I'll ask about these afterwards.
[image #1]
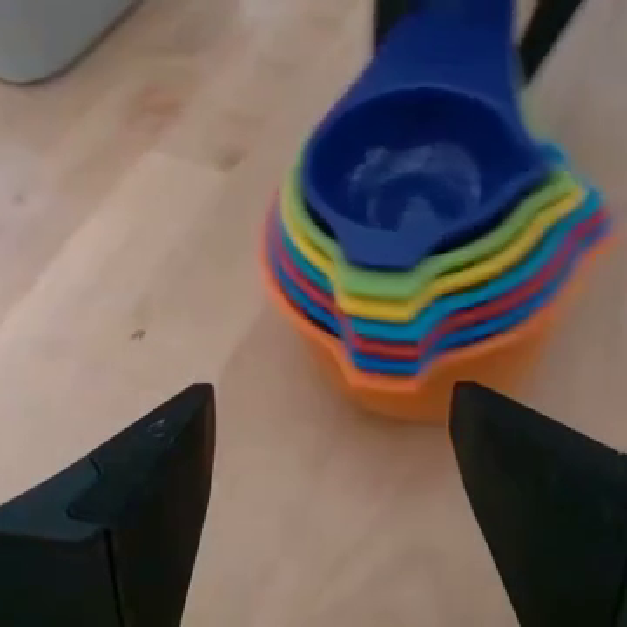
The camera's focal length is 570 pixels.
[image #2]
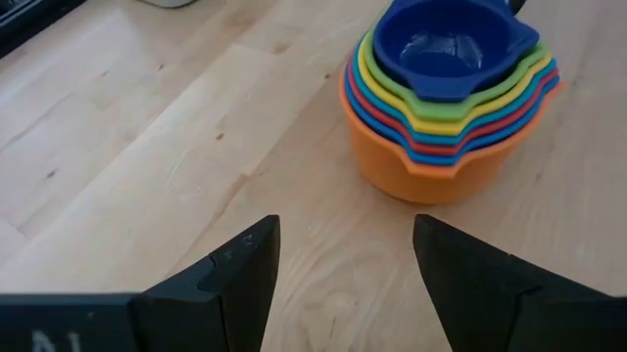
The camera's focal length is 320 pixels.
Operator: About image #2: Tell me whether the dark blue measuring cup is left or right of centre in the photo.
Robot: right
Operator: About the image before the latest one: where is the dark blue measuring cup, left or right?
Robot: right
